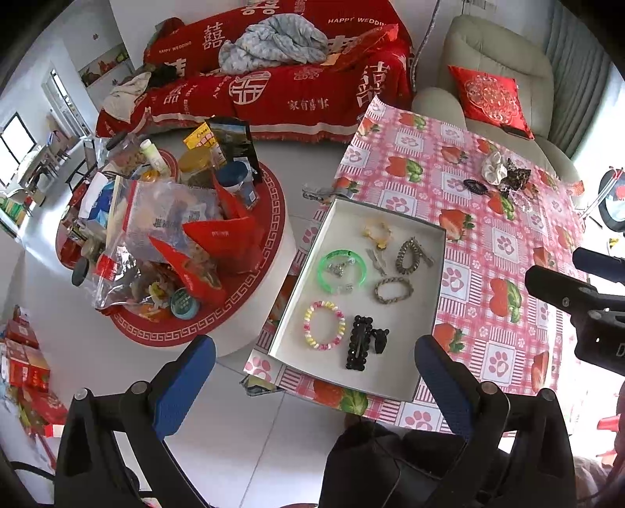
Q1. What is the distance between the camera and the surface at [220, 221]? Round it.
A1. around 18 inches

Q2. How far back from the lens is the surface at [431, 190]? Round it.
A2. around 18 inches

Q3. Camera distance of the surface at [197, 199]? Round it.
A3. around 23 inches

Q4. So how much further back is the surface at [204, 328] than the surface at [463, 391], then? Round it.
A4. around 20 inches

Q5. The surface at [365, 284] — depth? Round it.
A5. around 15 inches

